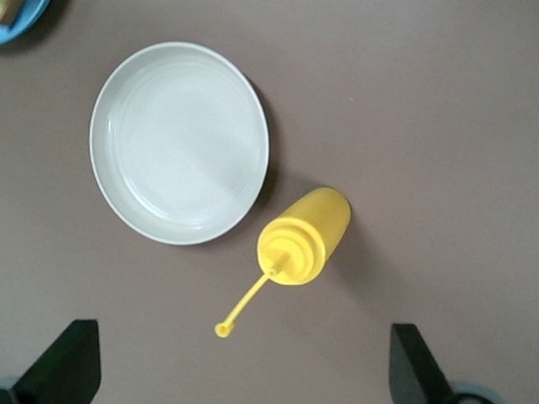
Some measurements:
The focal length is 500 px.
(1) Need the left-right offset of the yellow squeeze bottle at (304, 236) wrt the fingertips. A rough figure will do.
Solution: Right by 3 centimetres
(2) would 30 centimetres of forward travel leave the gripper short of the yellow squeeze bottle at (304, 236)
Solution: No
